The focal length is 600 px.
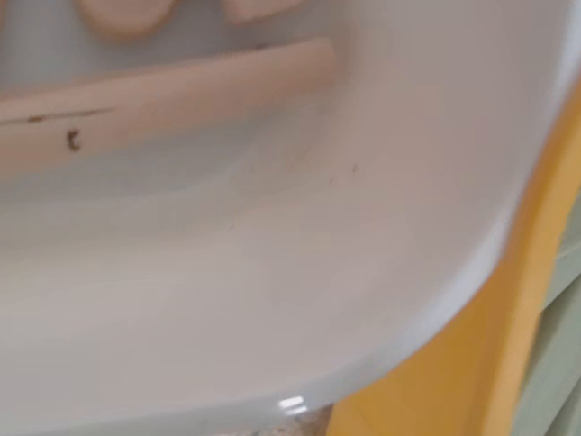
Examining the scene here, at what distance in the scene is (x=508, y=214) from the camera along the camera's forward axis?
0.336ft

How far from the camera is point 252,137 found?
13.7 centimetres

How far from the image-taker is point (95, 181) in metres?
0.12

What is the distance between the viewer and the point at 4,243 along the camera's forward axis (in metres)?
0.12

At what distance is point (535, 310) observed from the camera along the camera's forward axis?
0.10 meters

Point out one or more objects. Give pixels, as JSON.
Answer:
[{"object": "white box", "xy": [407, 182]}]

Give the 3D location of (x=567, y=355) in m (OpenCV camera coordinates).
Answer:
(0.085, 0.042, 0.199)

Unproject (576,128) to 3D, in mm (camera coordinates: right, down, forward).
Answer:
(41, -12, 97)

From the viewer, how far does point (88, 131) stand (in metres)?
0.10

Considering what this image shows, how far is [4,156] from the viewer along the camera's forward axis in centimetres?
9.8

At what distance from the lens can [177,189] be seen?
132 mm
